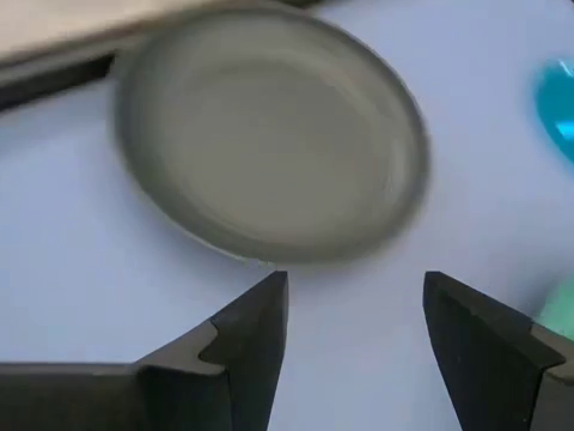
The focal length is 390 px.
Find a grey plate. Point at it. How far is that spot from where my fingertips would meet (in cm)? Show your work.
Where the fingertips would meet: pixel (354, 287), depth ≈ 11.0 cm
Grey plate: pixel (274, 151), depth ≈ 25.7 cm
Forward = object depth - fingertip depth = 25.7 - 11.0 = 14.7 cm
Right of the fingertips ≈ -4.0 cm
Down from the fingertips ≈ -6.4 cm
Total distance = √(forward² + right² + down²) = √(14.7² + (-4.0)² + (-6.4)²) = 16.5 cm
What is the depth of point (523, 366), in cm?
6.2
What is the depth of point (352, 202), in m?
0.258
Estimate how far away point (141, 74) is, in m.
0.230
